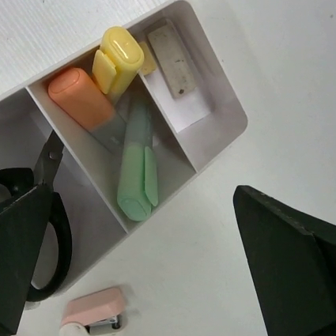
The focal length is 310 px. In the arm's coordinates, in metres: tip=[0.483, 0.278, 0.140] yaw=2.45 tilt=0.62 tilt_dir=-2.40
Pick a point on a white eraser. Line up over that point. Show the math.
White eraser: at (171, 62)
Going straight down, the gripper lands at: (137, 175)
Offset right in the picture ≈ 0.033 m
Offset up in the picture ≈ 0.061 m
Picture right, in the arm's axes = (cos(yaw), sin(yaw)) = (cos(2.45), sin(2.45)) = (-0.770, 0.638)
Picture up, in the arm's axes = (-sin(yaw), cos(yaw)) = (-0.638, -0.770)
Move = offset right × picture right + offset up × picture up = 0.033 × (-0.770, 0.638) + 0.061 × (-0.638, -0.770) = (-0.064, -0.026) m
Goal = tip + move = (0.483, 0.278) + (-0.064, -0.026) = (0.419, 0.252) m
Length of the move = √((-0.064)² + (-0.026)²) = 0.069 m
Lined up before the move (within 0.02 m)? 0.069 ≥ 0.02, so no
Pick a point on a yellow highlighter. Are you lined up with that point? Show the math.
Yellow highlighter: at (115, 57)
Going straight down, the gripper lands at: (137, 175)
Offset right in the picture ≈ -0.010 m
Offset up in the picture ≈ 0.062 m
Picture right, in the arm's axes = (cos(yaw), sin(yaw)) = (cos(2.45), sin(2.45)) = (-0.770, 0.638)
Picture up, in the arm's axes = (-sin(yaw), cos(yaw)) = (-0.638, -0.770)
Move = offset right × picture right + offset up × picture up = -0.010 × (-0.770, 0.638) + 0.062 × (-0.638, -0.770) = (-0.032, -0.054) m
Goal = tip + move = (0.483, 0.278) + (-0.032, -0.054) = (0.451, 0.224) m
Length of the move = √((-0.032)² + (-0.054)²) = 0.063 m
Lined up (within 0.02 m)? 0.063 ≥ 0.02, so no
